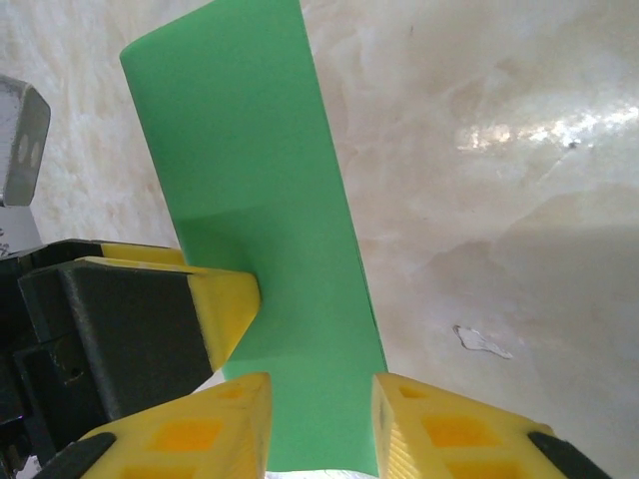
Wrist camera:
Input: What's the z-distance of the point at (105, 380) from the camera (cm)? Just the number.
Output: 12.0
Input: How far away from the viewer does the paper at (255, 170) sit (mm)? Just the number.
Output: 153
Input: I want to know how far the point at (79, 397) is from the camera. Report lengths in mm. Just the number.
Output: 121
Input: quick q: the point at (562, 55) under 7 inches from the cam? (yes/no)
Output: Yes
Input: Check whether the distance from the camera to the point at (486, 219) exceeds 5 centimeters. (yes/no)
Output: Yes
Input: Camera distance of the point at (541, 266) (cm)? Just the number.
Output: 9.6
